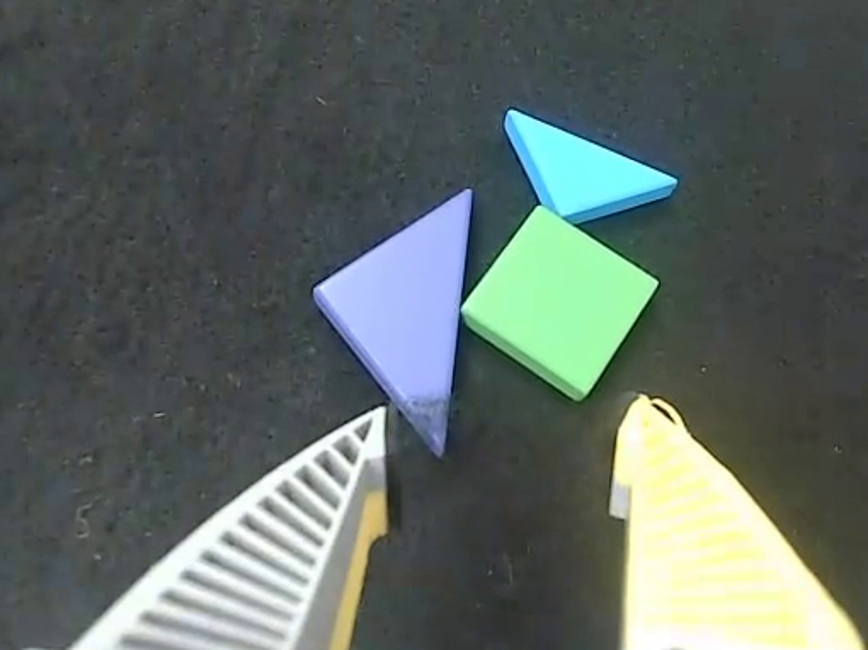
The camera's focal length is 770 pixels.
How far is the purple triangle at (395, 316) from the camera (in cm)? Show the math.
Actual span ≈ 3.2 cm
Opposite edges: (318, 308), (459, 323)
Span in the image = √((459 - 318)² + (323 - 308)²) = 142 px
Distance = focal length · actual span / span in the image = 770 · 3.2 / 142 = 17.4 cm
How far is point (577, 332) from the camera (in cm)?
17.7
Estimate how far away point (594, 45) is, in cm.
22.1
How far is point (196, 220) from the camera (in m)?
0.191
